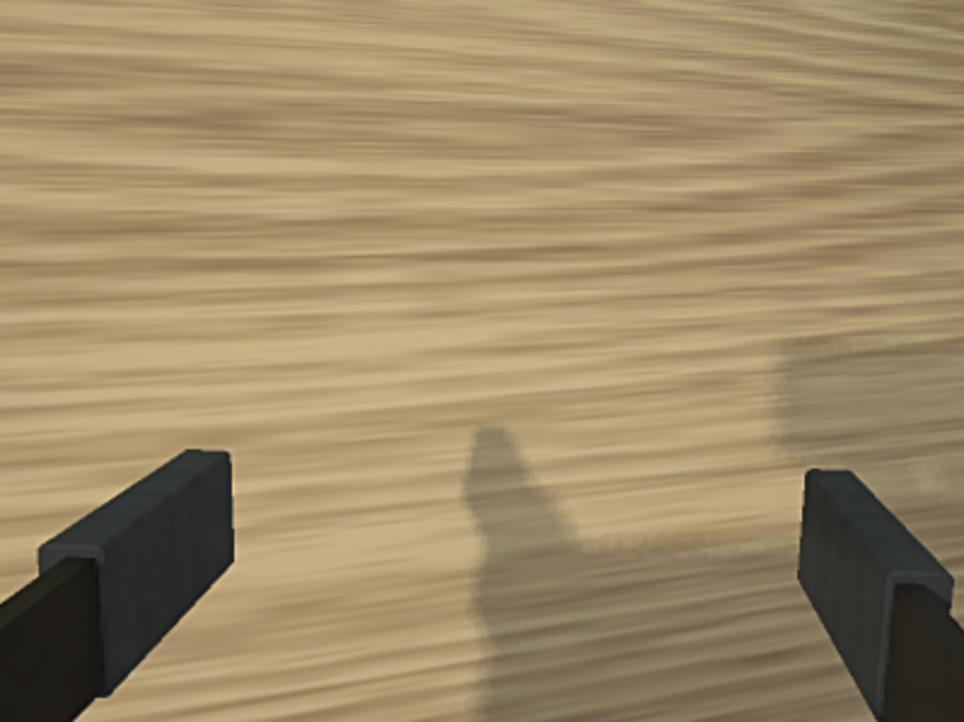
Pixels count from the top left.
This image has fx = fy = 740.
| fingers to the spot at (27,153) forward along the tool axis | 173 mm |
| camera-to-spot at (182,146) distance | 317 mm |
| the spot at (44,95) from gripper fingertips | 300 mm |
